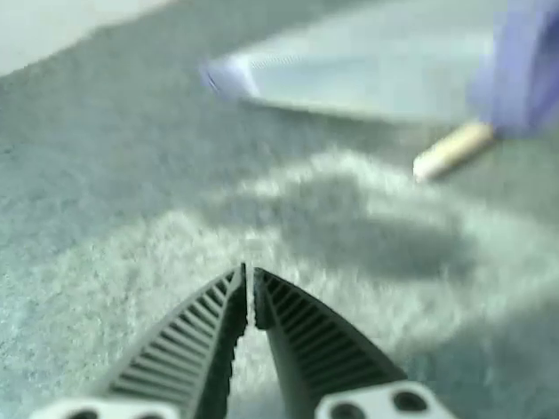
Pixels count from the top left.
Prompt: Give me the depth of point column 251, row 131. Tell me briefly.
Response: 29.1 centimeters from the camera.

Prompt: Work out how far point column 356, row 134 is from the camera's viewpoint. Tell me briefly.
Response: I'd estimate 26.6 centimeters.

Prompt: What's the camera's distance to point column 123, row 114? Tell me briefly.
Response: Maybe 33.7 centimeters.

Prompt: Estimate depth: point column 147, row 160. Tell me briefly.
Response: Approximately 30.3 centimeters.

Prompt: what's the real distance point column 147, row 160 to point column 276, row 141
Tell me briefly.
Response: Roughly 10.1 centimeters.

Prompt: Guess how far point column 276, row 141 is from the lens. Tell me briefly.
Response: Estimated at 28.1 centimeters.

Prompt: Where along the depth axis is point column 92, row 360, counting from the camera? Tell me briefly.
Response: Roughly 23.0 centimeters from the viewpoint.

